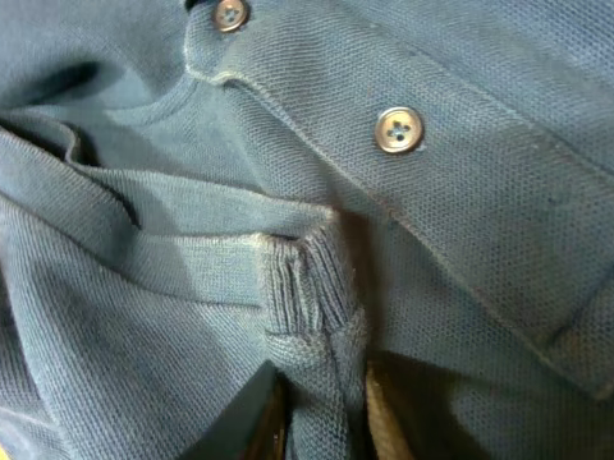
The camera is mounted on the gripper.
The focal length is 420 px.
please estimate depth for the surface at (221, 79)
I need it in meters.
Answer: 0.112
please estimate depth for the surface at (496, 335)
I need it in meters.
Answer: 0.085
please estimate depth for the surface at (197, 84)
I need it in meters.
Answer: 0.130
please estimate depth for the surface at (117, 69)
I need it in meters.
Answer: 0.139
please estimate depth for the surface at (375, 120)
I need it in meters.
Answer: 0.099
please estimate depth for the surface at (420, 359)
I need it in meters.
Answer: 0.092
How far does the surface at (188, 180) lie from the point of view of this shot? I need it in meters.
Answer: 0.128
